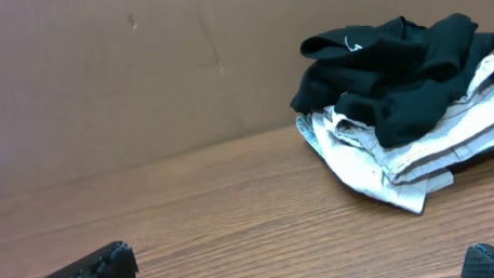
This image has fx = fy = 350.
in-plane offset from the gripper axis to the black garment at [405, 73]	Right by 117 millimetres, down by 30 millimetres.
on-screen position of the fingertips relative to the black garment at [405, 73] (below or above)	Below.
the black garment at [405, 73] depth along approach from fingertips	311 millimetres.
